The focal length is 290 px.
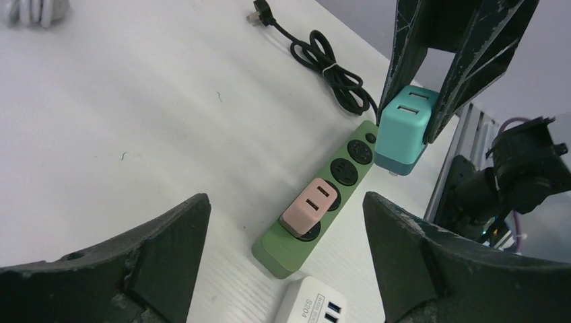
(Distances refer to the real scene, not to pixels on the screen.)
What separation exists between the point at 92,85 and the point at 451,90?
1.103 ft

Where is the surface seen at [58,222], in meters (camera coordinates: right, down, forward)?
(-0.188, 0.049, 0.233)

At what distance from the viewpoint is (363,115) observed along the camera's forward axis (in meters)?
0.46

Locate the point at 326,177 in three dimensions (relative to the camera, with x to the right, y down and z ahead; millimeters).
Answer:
(41, 17, 327)

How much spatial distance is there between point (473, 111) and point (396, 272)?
0.65 meters

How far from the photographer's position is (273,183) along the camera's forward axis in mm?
331

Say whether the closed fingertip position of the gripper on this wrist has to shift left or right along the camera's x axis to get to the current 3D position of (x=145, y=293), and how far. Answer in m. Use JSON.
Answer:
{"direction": "left", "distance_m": 0.040}

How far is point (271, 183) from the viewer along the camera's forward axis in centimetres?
33.0

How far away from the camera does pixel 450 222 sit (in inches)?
15.67

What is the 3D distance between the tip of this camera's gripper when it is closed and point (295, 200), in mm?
96

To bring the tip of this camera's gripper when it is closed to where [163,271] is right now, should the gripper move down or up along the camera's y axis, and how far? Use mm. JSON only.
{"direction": "down", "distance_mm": 17}

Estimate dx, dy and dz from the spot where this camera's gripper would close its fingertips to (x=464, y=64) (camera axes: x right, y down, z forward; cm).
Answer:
(9.7, -7.2, 0.8)

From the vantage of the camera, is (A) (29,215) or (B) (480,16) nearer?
(B) (480,16)

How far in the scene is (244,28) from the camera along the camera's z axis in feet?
1.50

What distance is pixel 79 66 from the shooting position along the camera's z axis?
1.023ft

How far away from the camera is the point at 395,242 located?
10.5cm

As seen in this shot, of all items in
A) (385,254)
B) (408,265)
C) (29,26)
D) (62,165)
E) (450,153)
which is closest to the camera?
(408,265)

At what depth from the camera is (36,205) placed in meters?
0.23

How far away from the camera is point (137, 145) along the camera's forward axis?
29.2cm

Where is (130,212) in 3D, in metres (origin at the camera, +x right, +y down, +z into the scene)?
(-0.142, 0.044, 0.257)

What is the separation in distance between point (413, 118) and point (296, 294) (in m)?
0.17

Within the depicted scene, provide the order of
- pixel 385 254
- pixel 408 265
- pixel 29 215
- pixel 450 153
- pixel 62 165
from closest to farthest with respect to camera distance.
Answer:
pixel 408 265, pixel 385 254, pixel 29 215, pixel 62 165, pixel 450 153

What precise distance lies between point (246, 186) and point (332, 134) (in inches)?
6.21

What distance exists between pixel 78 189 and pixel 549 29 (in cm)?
73.7

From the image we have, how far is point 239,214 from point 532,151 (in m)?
0.33

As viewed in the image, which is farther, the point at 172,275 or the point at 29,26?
the point at 29,26

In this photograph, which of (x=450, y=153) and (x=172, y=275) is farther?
(x=450, y=153)
